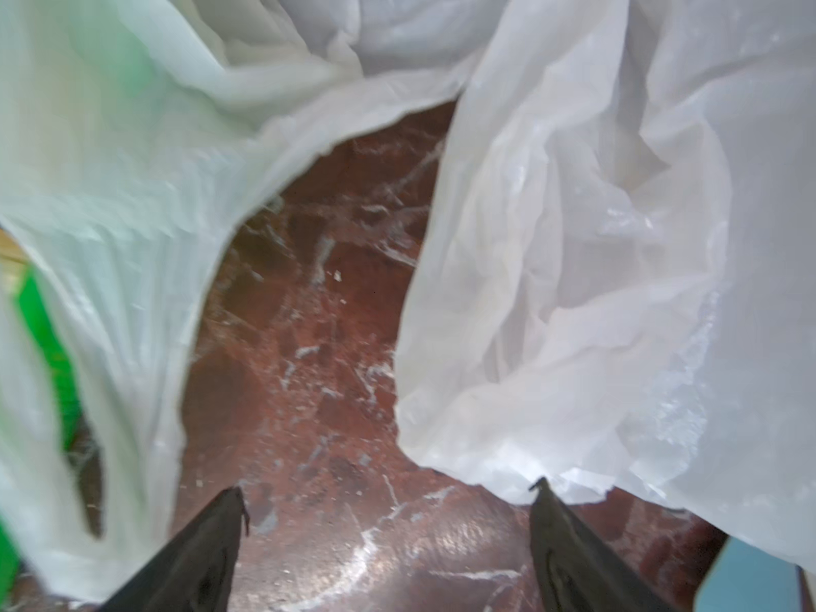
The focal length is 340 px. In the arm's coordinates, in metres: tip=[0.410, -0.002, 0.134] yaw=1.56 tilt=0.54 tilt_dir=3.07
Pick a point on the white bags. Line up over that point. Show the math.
White bags: pixel (646, 264)
Going straight down, the gripper lands at: (378, 408)
Gap right in the picture ≈ 0.113 m
Gap up in the picture ≈ 0.072 m
Picture right, in the arm's axes = (cos(yaw), sin(yaw)) = (cos(1.56), sin(1.56)) = (0.011, 1.000)
Picture up, in the arm's axes = (-sin(yaw), cos(yaw)) = (-1.000, 0.011)
Move = gap right × picture right + gap up × picture up = 0.113 × (0.011, 1.000) + 0.072 × (-1.000, 0.011) = (-0.071, 0.114) m
New position = tip + move = (0.410, -0.002) + (-0.071, 0.114) = (0.339, 0.112) m
Length of the move = √((-0.071)² + 0.114²) = 0.134 m
Lined up before moving (within 0.02 m)? 0.134 ≥ 0.02, so no
